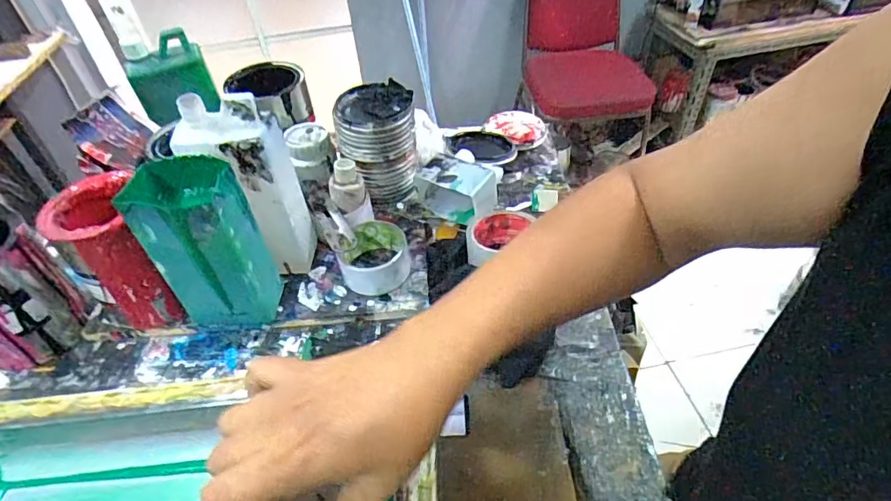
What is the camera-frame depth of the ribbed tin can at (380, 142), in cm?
67.9
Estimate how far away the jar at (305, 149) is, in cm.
67.5
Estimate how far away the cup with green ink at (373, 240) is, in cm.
59.9
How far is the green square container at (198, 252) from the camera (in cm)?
51.6
